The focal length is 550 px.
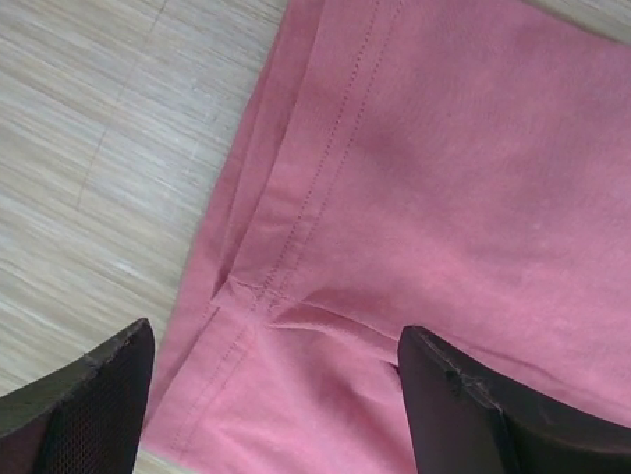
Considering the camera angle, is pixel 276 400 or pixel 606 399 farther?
pixel 276 400

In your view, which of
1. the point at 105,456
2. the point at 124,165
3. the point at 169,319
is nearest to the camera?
the point at 105,456

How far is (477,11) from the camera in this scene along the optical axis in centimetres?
17.0

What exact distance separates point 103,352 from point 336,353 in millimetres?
117

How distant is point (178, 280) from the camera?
22.5cm

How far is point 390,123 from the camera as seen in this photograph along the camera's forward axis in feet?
0.613

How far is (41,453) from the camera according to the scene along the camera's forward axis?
7.5 centimetres

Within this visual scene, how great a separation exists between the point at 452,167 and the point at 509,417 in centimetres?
11.8

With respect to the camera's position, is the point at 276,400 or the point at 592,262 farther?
the point at 276,400

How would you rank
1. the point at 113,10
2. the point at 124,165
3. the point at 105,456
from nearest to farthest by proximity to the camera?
the point at 105,456, the point at 113,10, the point at 124,165

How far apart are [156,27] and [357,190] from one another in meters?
0.089

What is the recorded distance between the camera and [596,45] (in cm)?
16.8

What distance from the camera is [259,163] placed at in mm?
200

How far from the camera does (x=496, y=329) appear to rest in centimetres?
20.7

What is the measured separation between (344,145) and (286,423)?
12.6cm

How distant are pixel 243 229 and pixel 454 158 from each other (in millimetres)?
81

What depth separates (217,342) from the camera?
0.230 meters

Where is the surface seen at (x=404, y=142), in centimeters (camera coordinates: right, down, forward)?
(3.0, -3.1, 18.8)

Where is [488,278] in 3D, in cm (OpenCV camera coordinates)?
(6.2, 1.5, 20.0)

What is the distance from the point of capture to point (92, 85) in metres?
0.201

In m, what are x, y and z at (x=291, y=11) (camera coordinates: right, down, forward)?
(-0.008, -0.072, 0.179)

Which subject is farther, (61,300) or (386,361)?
(61,300)

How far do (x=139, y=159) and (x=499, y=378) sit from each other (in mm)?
156
